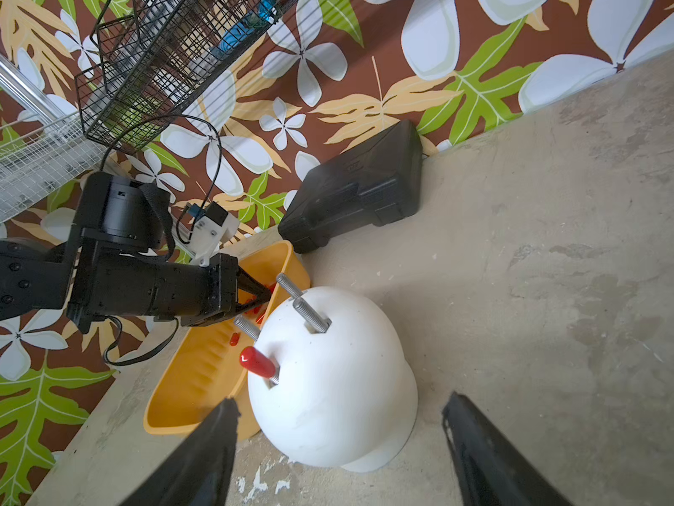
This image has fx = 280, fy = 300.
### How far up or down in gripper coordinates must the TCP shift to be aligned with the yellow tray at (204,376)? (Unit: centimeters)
22.7 centimetres down

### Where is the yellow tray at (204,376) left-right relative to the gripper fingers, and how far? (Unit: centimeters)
19.0 centimetres left

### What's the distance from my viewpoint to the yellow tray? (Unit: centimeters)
approx. 38.8 centimetres

